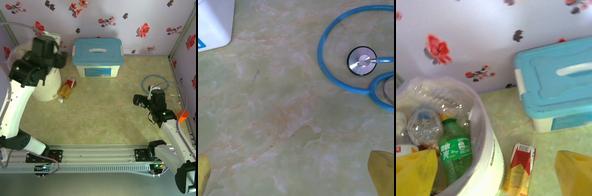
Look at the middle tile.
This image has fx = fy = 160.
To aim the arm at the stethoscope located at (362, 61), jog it 4.5 in right and 0.9 in up.
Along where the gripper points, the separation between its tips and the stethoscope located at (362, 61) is 6.8 in.
